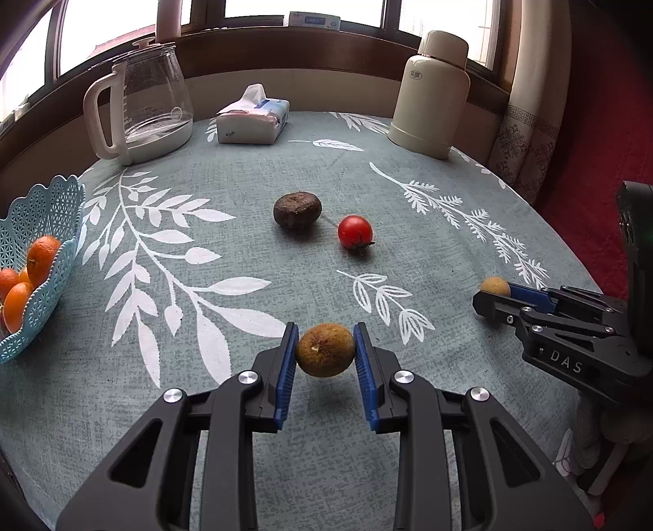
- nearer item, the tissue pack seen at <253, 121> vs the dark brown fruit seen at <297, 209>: The dark brown fruit.
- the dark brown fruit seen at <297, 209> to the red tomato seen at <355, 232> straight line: 0.048 m.
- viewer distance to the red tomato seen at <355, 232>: 0.184 m.
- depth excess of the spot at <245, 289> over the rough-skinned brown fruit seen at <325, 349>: 0.058 m.
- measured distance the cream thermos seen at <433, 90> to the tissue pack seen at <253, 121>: 0.291 m.
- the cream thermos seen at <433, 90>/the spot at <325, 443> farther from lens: The cream thermos seen at <433, 90>.
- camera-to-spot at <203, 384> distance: 0.113 m.
